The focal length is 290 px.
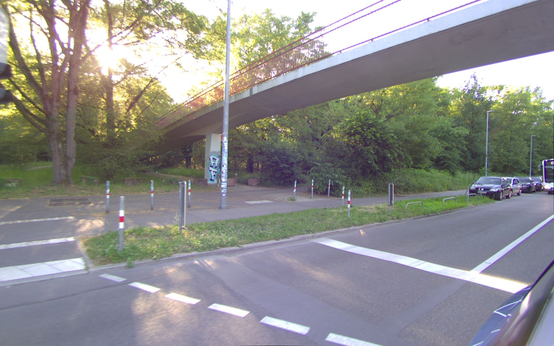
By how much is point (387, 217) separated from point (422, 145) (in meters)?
11.6

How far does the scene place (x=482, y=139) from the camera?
3914cm

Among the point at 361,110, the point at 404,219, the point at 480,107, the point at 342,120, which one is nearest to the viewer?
the point at 404,219

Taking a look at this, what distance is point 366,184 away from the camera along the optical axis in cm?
1672

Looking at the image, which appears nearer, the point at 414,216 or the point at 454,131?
the point at 414,216

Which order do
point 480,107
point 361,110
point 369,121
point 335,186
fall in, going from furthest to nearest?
point 480,107 → point 361,110 → point 369,121 → point 335,186

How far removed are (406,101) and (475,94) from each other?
28.2m

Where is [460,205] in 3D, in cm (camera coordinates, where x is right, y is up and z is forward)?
(846, -154, 1294)

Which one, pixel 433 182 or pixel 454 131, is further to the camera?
pixel 454 131

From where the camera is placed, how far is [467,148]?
1298 inches

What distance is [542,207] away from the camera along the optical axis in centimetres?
1317

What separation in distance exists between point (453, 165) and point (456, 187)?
6774mm

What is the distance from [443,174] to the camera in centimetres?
2544

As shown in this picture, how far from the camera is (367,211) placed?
10048mm

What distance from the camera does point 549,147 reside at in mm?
59501

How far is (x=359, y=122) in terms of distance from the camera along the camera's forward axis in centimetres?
1763

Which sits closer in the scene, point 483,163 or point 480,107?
point 483,163

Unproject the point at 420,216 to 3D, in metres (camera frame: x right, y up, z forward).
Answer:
(5.30, -1.61, 10.31)

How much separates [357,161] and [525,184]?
2047 cm

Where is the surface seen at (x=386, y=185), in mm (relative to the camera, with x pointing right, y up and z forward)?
(6933, -914, 17561)

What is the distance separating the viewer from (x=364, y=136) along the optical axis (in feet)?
58.0

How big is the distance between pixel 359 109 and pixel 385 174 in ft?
15.4

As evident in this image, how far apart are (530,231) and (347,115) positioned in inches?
642
